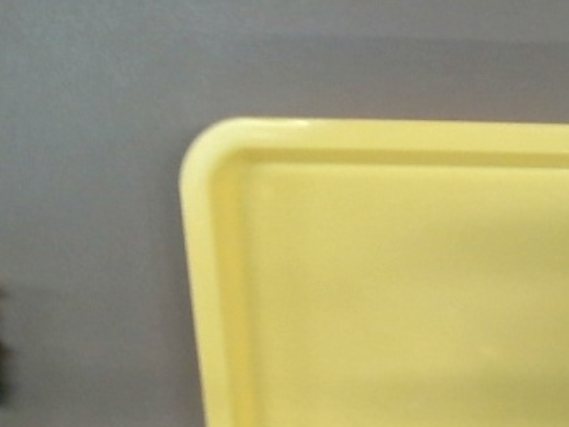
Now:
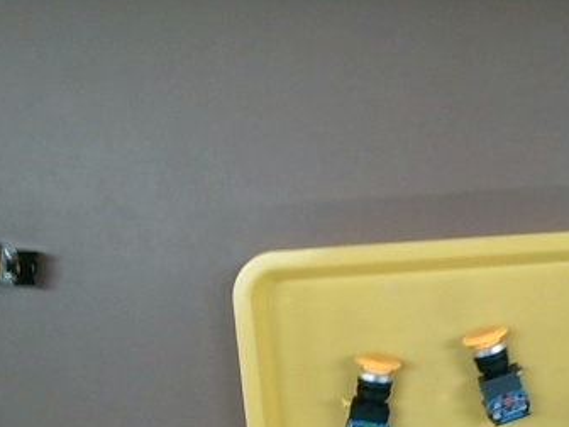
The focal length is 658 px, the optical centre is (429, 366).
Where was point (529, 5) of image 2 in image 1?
out of view
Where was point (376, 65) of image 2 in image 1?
out of view
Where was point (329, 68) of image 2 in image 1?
out of view
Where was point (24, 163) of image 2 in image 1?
out of view
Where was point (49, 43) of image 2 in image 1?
out of view
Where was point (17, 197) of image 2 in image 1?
out of view
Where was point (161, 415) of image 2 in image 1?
[80, 344]
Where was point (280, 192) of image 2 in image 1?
[261, 13]
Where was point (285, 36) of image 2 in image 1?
out of view
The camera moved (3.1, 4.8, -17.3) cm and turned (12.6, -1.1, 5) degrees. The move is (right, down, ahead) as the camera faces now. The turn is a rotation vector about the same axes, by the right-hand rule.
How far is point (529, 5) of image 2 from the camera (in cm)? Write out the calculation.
Same point in image 1: out of view, so can't triangulate
Depth ≈ 52.2 cm
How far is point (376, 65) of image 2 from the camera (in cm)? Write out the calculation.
Same point in image 1: out of view, so can't triangulate
Depth ≈ 52.3 cm
